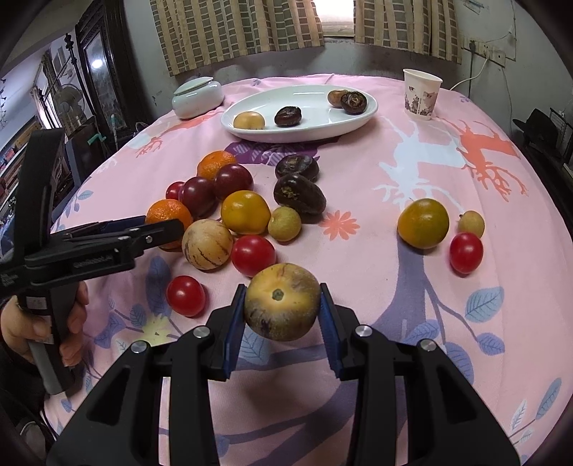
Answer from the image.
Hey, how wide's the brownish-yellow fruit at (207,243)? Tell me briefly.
Looks like 3.9 centimeters.

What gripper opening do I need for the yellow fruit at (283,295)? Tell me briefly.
roughly 3.6 centimeters

